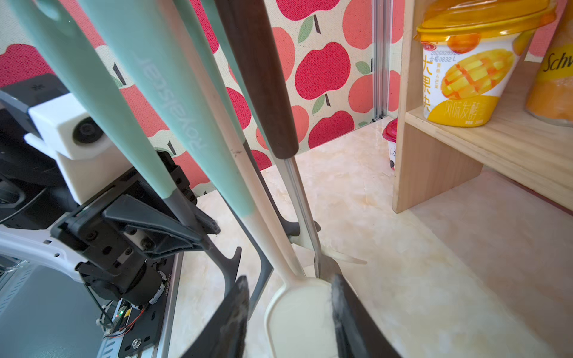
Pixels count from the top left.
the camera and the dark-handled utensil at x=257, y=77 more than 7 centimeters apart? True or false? True.
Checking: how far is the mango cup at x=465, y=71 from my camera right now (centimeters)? 19.7 centimeters.
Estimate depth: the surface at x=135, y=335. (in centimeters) 37.1 centimeters.
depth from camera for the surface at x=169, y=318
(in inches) 15.2 inches.
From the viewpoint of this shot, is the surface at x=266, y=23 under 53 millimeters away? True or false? False.
